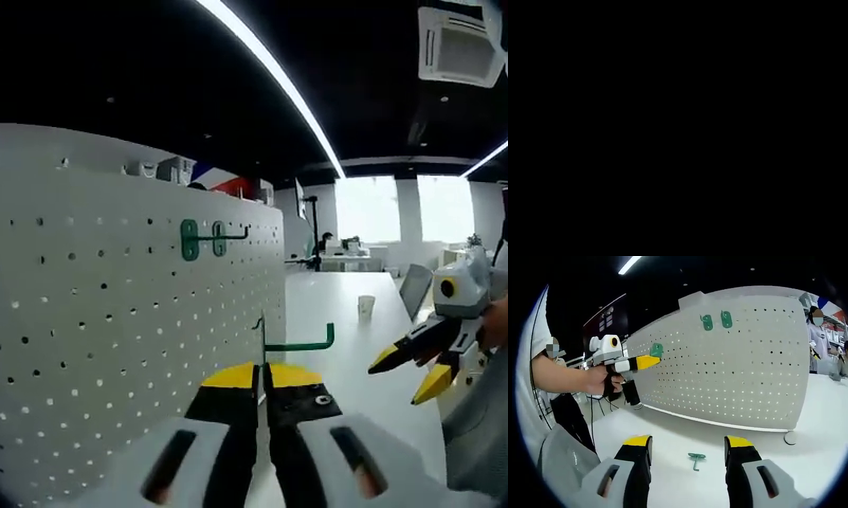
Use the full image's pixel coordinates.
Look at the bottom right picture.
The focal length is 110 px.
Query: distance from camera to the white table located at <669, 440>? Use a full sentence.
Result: The z-distance from the camera to the white table located at <669, 440> is 12.5 in.
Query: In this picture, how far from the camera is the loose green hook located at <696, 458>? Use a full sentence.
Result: From where the picture was taken, the loose green hook located at <696, 458> is about 9.0 in away.
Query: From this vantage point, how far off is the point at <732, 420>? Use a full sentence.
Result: From the lens, the point at <732, 420> is about 12.4 in away.
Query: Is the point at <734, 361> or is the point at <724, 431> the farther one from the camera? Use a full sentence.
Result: Checking the point at <734, 361> against the point at <724, 431>, the farther from the camera turns out to be the point at <724, 431>.
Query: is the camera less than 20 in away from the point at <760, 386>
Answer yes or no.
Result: yes
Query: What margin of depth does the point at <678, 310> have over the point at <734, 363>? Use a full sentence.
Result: Along the viewing axis, the point at <678, 310> lies beyond the point at <734, 363> by 113.2 in.
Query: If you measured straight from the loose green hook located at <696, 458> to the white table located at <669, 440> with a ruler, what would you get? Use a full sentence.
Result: The straight-line distance between the loose green hook located at <696, 458> and the white table located at <669, 440> is 4.7 in.
